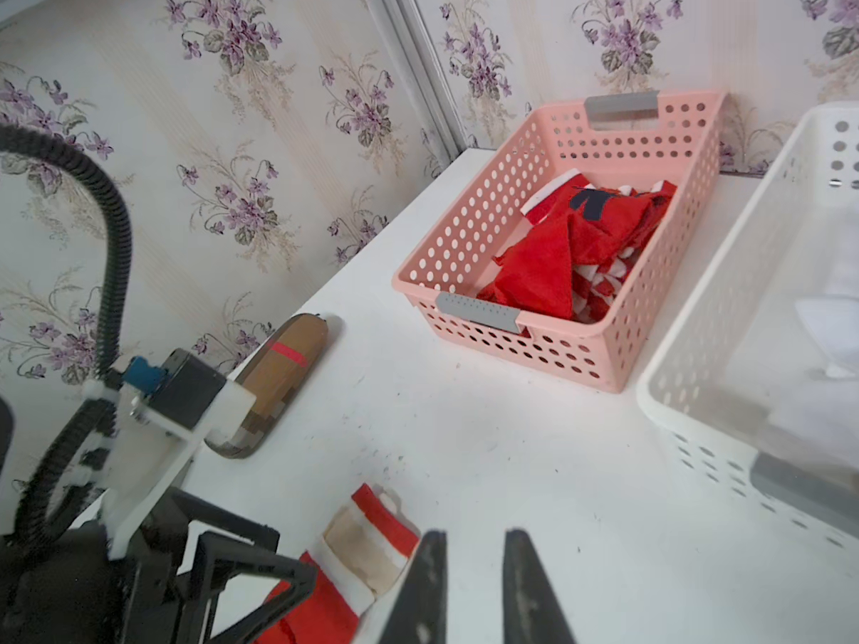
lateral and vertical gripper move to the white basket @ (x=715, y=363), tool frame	173 mm to the right; 108 mm down
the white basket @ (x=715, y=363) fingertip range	298 mm
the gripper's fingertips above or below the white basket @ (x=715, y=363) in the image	below
